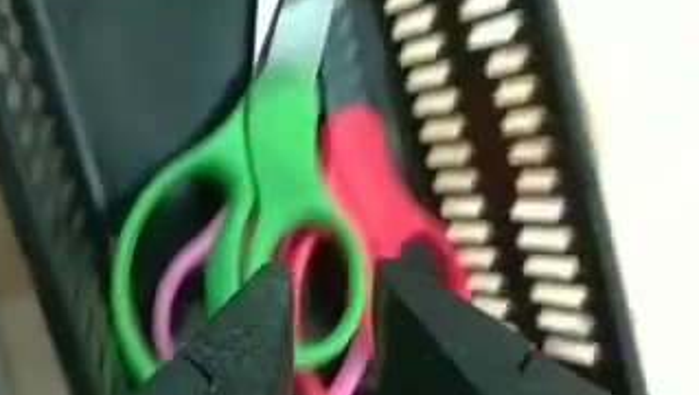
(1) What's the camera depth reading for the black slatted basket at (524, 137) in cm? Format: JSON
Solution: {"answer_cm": 15.8}
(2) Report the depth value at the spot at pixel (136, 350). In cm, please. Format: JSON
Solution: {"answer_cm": 14.2}
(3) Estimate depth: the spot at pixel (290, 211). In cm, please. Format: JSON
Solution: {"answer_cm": 15.3}
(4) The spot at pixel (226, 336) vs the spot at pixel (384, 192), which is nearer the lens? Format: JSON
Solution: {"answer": "spot at pixel (226, 336)"}
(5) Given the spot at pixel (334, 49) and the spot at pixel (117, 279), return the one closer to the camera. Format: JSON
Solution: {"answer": "spot at pixel (117, 279)"}
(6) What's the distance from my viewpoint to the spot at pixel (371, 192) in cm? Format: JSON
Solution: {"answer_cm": 16.7}
